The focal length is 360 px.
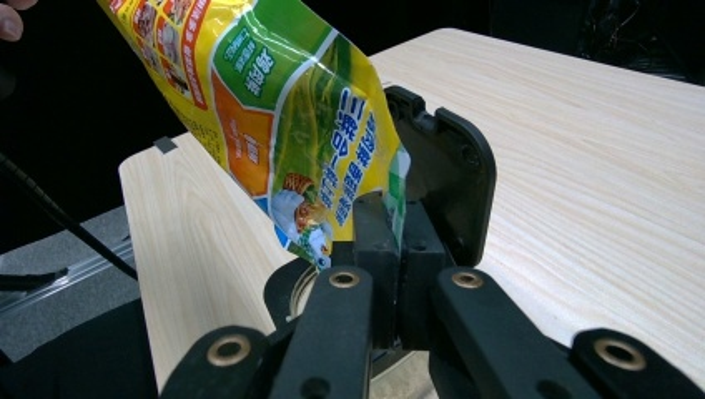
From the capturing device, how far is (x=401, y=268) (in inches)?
3.30

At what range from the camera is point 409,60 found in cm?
58.3

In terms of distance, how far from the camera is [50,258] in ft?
4.278

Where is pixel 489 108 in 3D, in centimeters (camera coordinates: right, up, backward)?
(16.7, 10.9, -43.6)

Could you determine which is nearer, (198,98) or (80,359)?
(198,98)

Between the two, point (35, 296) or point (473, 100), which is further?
point (35, 296)

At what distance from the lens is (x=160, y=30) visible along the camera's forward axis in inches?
4.94

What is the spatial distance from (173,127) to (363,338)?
134.3cm

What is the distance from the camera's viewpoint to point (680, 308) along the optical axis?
0.745ft

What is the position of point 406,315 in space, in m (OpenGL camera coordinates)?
(0.013, -0.027, -0.084)

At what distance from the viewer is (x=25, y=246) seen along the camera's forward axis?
1366mm

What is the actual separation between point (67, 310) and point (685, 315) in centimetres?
144.1

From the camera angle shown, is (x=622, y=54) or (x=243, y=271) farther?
(x=622, y=54)

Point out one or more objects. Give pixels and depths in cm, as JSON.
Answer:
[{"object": "bag", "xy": [275, 107], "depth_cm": 10.8}]

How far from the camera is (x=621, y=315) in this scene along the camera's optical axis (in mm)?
230

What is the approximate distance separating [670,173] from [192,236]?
1.445 ft

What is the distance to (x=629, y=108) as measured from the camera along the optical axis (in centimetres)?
39.0

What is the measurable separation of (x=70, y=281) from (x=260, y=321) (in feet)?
4.249
